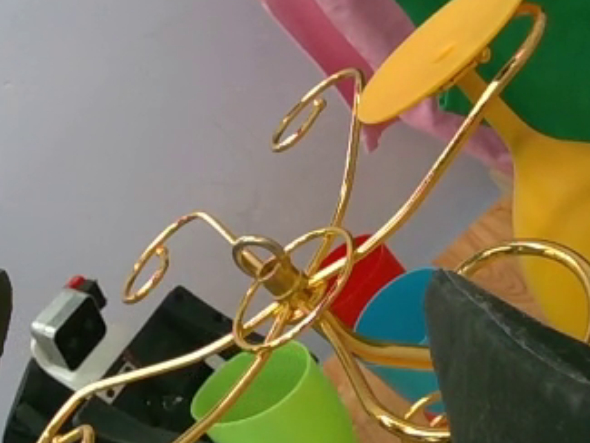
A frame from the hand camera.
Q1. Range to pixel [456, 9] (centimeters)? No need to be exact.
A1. Approximately 27 cm.

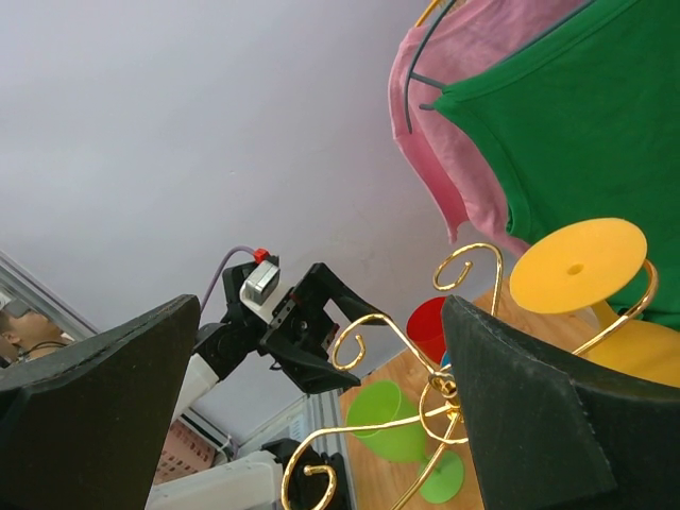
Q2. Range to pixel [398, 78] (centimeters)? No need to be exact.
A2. Approximately 56 cm.

